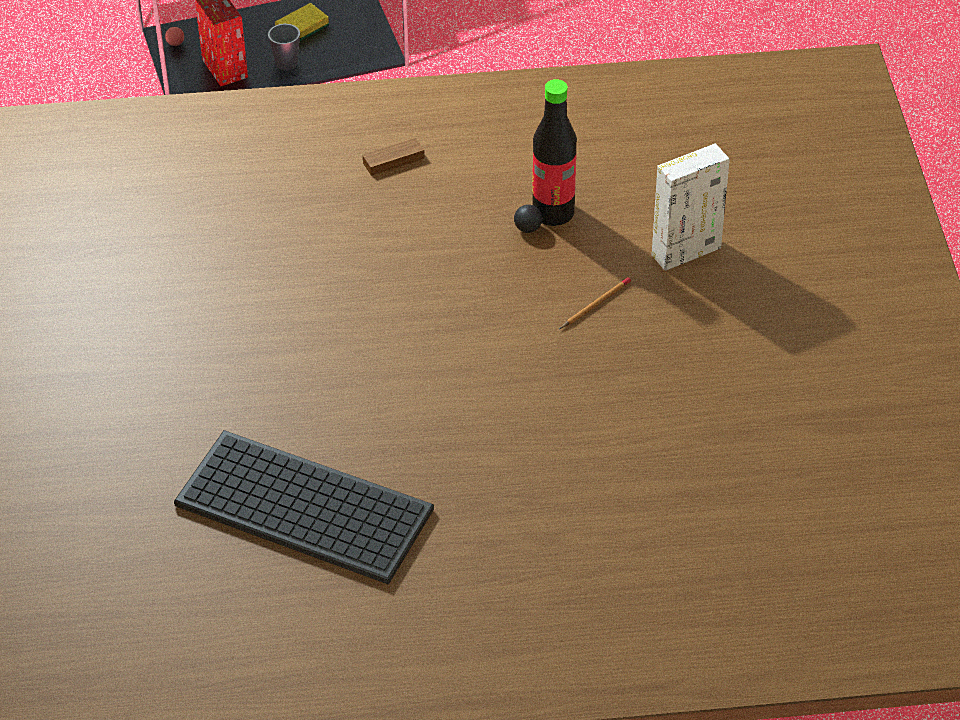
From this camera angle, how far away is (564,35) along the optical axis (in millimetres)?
4924

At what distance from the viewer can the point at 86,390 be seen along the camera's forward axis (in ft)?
10.051

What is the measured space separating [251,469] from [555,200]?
1.993 ft

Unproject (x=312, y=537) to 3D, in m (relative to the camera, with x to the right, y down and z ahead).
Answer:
(-0.207, 0.220, 2.872)

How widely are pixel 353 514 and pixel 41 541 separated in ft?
1.280

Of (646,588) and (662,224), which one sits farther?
(662,224)

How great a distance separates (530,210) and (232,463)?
1.921 ft

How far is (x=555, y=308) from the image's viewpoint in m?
3.159

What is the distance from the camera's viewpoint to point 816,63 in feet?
11.496

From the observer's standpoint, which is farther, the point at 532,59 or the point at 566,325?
the point at 532,59

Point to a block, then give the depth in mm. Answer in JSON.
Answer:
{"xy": [393, 156], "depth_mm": 3345}

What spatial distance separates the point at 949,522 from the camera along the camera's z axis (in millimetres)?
2903

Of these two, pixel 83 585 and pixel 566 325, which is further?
pixel 566 325

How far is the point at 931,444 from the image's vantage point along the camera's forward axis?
9.809ft

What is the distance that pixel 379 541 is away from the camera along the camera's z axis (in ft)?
9.418

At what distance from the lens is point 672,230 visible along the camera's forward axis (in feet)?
10.347

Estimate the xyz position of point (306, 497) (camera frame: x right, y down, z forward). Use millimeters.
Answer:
(-218, 173, 2915)

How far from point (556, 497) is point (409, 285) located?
1.392 feet

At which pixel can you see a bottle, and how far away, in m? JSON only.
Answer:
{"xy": [554, 159], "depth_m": 3.176}
